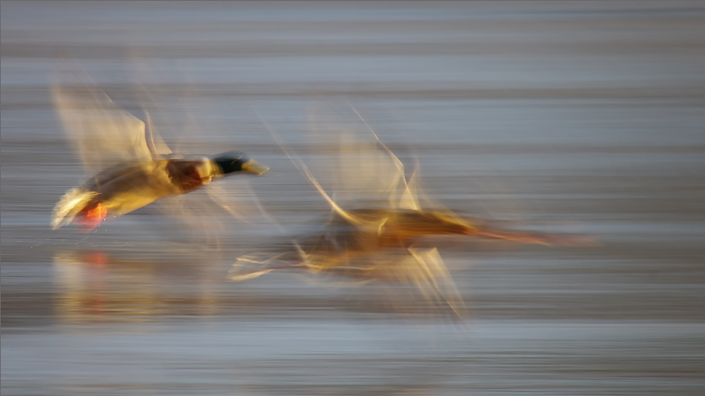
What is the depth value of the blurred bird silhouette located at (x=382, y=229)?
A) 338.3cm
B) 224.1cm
B
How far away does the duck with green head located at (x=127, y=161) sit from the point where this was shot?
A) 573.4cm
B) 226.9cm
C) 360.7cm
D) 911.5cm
B
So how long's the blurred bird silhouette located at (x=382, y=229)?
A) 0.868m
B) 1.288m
A
